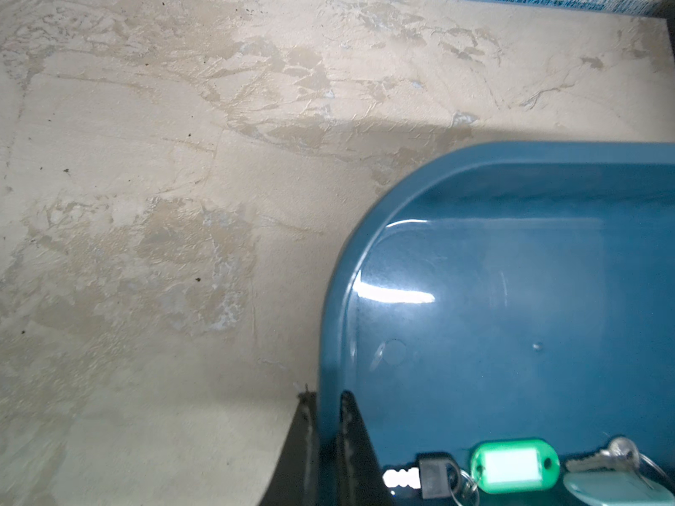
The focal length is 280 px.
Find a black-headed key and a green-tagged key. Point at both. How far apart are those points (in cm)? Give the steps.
Black-headed key: at (433, 475), depth ≈ 13.3 cm
Green-tagged key: at (513, 466), depth ≈ 13.6 cm
Offset across the image ≈ 4.0 cm
Depth offset = 13.6 - 13.3 = 0.3 cm
Total distance = √(offset across the image² + depth offset²) = √(4.0² + 0.3²) = 4.0 cm
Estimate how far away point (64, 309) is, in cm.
15.9
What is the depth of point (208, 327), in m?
0.163
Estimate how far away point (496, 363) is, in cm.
14.1
